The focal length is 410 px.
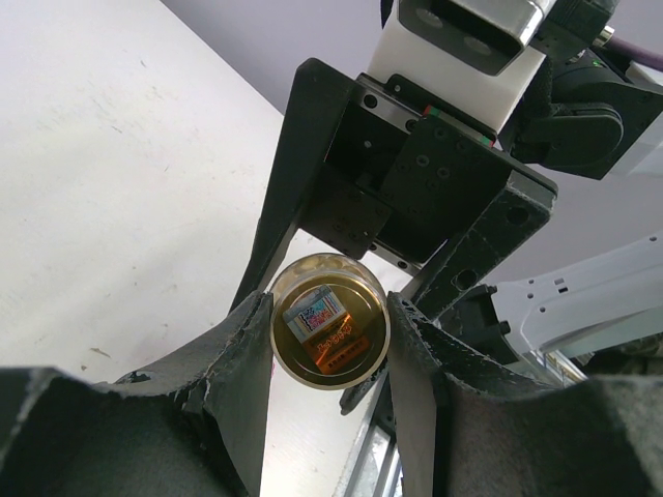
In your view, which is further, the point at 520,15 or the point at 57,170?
the point at 57,170

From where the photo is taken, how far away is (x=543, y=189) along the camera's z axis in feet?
0.485

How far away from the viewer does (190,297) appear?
38.9cm

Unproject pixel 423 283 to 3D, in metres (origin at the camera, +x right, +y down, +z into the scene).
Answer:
(0.038, 0.013, 0.170)

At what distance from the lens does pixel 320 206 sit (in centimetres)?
20.6

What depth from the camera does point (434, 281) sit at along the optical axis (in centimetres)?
16.8

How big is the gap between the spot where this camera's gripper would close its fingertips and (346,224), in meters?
0.067

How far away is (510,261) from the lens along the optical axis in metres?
0.714

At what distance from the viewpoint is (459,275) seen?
16.6 centimetres

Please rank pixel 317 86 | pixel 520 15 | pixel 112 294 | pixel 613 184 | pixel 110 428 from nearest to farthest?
1. pixel 110 428
2. pixel 520 15
3. pixel 317 86
4. pixel 112 294
5. pixel 613 184

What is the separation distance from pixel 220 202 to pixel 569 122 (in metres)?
0.378

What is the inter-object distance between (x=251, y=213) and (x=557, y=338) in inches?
14.31

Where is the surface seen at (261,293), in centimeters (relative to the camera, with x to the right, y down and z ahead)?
(-2.4, 1.4, 13.9)

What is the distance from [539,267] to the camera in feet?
2.296

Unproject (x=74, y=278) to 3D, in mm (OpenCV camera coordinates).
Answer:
(-215, 21, 335)

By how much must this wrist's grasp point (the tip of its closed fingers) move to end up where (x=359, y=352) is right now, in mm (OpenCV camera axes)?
(9, 15, -16)

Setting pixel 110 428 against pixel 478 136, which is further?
pixel 478 136

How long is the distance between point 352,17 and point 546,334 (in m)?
0.523

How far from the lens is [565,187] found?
623 mm

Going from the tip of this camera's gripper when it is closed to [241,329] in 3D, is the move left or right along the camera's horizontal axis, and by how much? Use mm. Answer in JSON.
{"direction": "left", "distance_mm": 23}

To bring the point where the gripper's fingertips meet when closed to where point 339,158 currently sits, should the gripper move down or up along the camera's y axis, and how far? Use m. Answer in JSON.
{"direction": "up", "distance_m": 0.061}

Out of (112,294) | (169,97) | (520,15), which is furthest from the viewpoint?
(169,97)

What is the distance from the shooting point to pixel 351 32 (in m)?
0.625

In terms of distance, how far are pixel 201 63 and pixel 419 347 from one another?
66.2cm

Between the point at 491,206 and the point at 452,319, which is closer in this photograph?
the point at 491,206

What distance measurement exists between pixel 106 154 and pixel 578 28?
43.8 centimetres

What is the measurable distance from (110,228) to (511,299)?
0.398 meters
